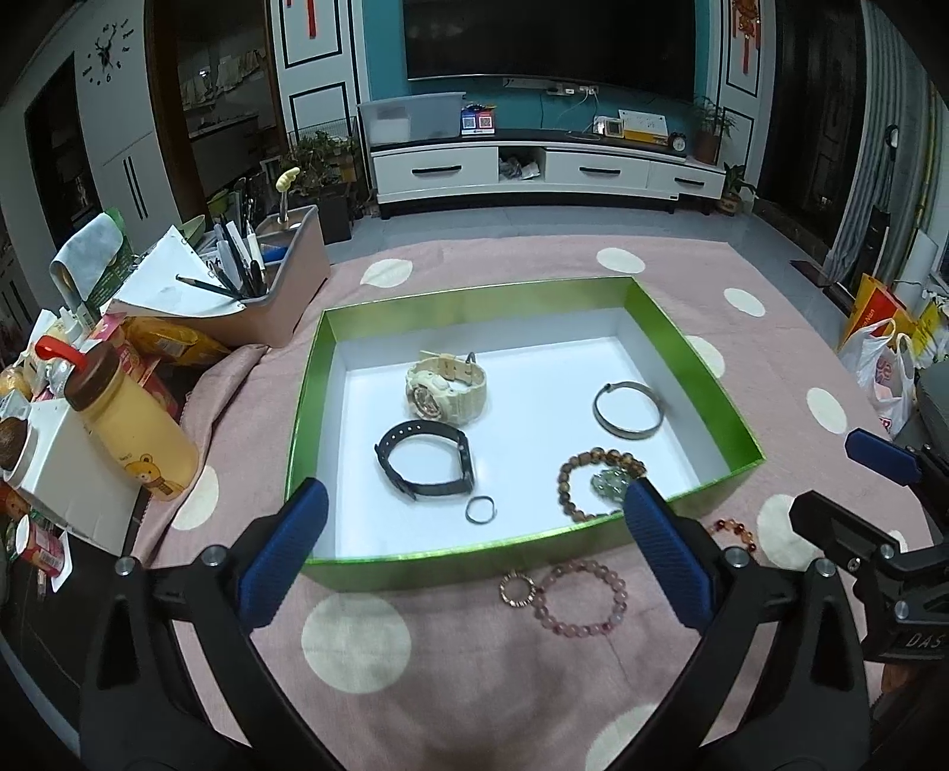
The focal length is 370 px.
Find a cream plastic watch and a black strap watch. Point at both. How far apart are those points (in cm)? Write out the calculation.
Cream plastic watch: at (446, 386), depth ~ 26.0 cm
Black strap watch: at (407, 429), depth ~ 26.7 cm
Difference in the image plane ~ 4.4 cm
Depth difference = 26.7 - 26.0 = 0.7 cm
Distance = sqrt(difference in the image plane**2 + depth difference**2) = sqrt(4.4**2 + 0.7**2) = 4.5 cm
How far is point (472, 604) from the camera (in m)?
0.190
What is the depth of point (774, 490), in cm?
21.9
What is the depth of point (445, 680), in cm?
15.5
